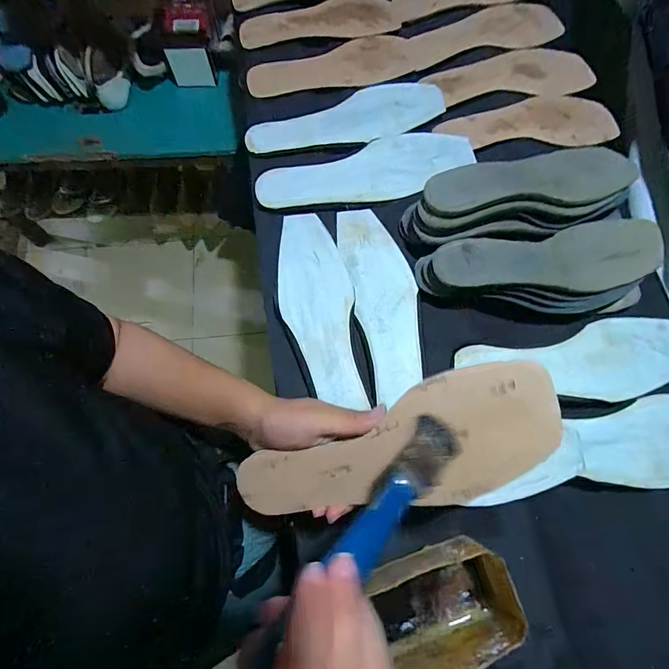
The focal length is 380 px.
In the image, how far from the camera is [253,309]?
1455mm

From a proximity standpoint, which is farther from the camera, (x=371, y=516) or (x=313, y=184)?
(x=313, y=184)

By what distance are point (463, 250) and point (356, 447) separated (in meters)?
0.248

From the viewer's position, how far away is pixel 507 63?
533 millimetres

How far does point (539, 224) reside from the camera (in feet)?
1.400

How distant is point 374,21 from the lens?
22.50 inches

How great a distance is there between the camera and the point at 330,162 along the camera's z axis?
0.492 m

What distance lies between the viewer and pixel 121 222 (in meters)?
1.430

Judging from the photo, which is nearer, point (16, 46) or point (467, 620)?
point (467, 620)

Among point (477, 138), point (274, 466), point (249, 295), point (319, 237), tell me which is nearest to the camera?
point (274, 466)

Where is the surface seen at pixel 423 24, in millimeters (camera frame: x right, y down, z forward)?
(137, -477, 583)

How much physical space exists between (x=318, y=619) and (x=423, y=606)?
0.833 feet

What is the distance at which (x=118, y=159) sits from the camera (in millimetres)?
889

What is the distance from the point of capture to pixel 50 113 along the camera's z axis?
0.906 metres

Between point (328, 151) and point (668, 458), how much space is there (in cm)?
51.9

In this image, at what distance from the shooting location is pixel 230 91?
35.98 inches

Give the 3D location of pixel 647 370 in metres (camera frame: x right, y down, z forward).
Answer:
(0.340, 0.039, 0.412)

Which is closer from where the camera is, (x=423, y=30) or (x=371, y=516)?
(x=371, y=516)

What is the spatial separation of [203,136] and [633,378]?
1.024m

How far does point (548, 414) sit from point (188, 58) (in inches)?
40.28

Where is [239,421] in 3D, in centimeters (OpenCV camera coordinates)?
(-7.6, 6.9, 30.2)

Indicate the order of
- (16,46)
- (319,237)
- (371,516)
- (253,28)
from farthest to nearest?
(16,46) > (253,28) > (319,237) > (371,516)

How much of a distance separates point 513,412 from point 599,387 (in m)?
0.237
